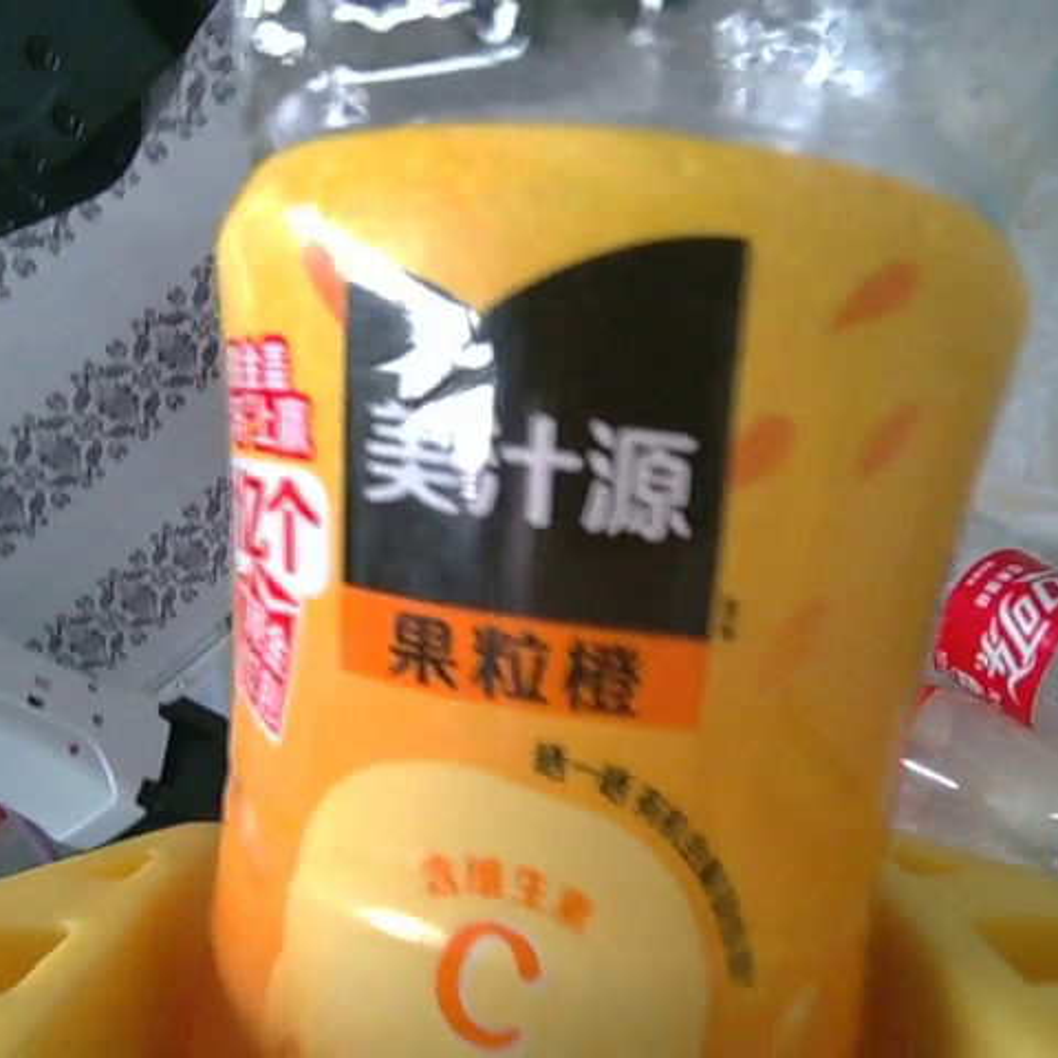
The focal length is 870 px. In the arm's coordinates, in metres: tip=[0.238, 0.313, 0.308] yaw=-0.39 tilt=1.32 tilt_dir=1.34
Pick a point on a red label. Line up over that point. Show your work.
Red label: pixel (1012, 607)
Where the gripper would land: (517, 866)
Offset right in the picture: about 0.080 m
Offset up in the picture: about 0.173 m
Picture right, in the arm's axes = (cos(yaw), sin(yaw)) = (cos(-0.39), sin(-0.39)) = (0.925, -0.380)
Picture up, in the arm's axes = (-sin(yaw), cos(yaw)) = (0.380, 0.925)
Move = offset right * picture right + offset up * picture up = 0.080 * (0.925, -0.380) + 0.173 * (0.380, 0.925) = (0.140, 0.130) m
Goal = tip + move = (0.238, 0.313) + (0.140, 0.130) = (0.378, 0.443) m
Length of the move = sqrt(0.140^2 + 0.130^2) = 0.191 m
Lined up before the move (within 0.02 m)? 0.191 >= 0.02, so no
